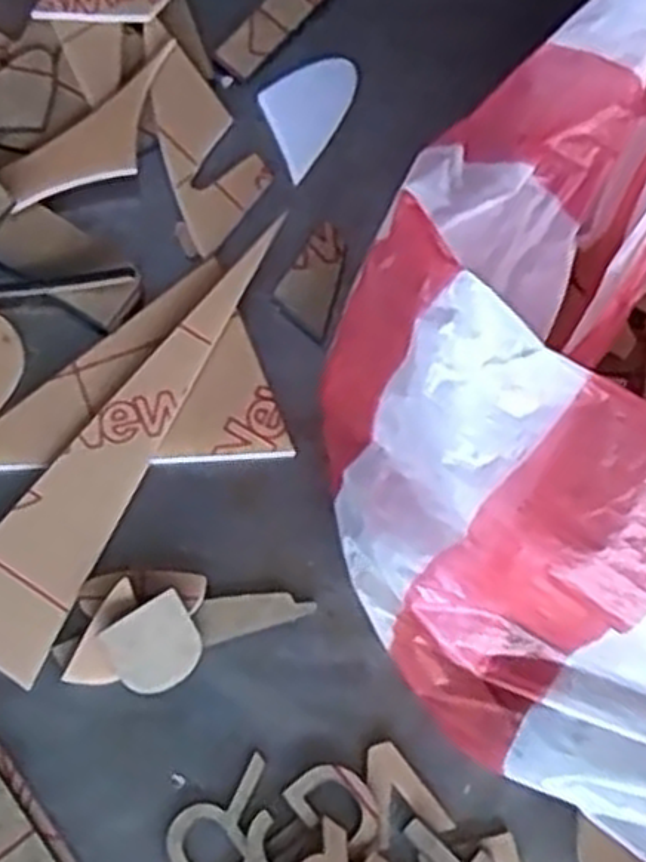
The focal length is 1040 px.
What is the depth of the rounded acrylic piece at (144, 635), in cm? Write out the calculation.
Edge pixels: (113, 672), (195, 623)
Physical size ≈ 3.0 cm
Apparent size = √((195 − 113)² + (672 − 623)²) = 96 px
Depth = focal length × physical size ÷ apparent size = 1040 × 3.0 ÷ 96 = 32.5 cm
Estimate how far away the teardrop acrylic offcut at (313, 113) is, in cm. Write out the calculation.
Edge pixels: (261, 90), (301, 182)
Physical size ≈ 3.7 cm
Apparent size = √((301 − 261)² + (182 − 90)²) = 100 px
Depth = focal length × physical size ÷ apparent size = 1040 × 3.7 ÷ 100 = 38.5 cm
